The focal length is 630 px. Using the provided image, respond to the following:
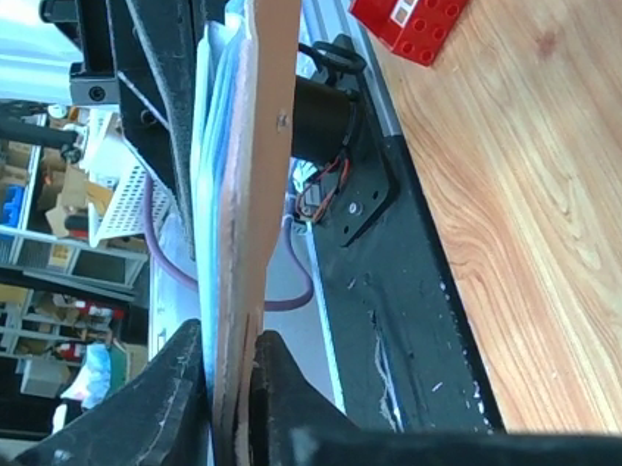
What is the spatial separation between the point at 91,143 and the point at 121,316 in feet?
12.199

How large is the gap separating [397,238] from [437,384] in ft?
0.357

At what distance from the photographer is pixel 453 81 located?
0.426 meters

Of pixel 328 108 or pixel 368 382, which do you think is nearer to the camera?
pixel 368 382

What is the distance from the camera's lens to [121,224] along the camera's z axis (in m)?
0.948

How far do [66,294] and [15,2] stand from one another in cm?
398.8

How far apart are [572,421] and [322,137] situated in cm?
28.6

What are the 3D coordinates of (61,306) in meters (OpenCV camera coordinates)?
(-1.784, 0.524, 4.348)

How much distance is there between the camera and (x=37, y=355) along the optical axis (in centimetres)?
481.9

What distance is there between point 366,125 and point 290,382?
0.408 m

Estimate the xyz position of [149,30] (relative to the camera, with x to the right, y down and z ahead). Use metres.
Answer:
(-0.045, -0.056, 0.174)

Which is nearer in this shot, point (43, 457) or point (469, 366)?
point (43, 457)

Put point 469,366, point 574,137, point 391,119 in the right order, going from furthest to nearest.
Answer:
point 391,119 → point 469,366 → point 574,137

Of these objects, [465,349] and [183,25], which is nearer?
[183,25]

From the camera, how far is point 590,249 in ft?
0.996

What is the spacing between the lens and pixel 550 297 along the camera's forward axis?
31.7 cm

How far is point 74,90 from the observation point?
0.220m

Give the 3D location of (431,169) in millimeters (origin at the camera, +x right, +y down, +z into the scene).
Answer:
(78, -41, 425)

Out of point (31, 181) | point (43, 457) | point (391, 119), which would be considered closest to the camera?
point (43, 457)

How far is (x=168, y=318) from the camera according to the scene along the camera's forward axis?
0.885 metres

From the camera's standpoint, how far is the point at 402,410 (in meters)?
0.390

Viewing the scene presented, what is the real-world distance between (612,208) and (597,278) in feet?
0.107

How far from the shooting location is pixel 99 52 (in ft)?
0.729
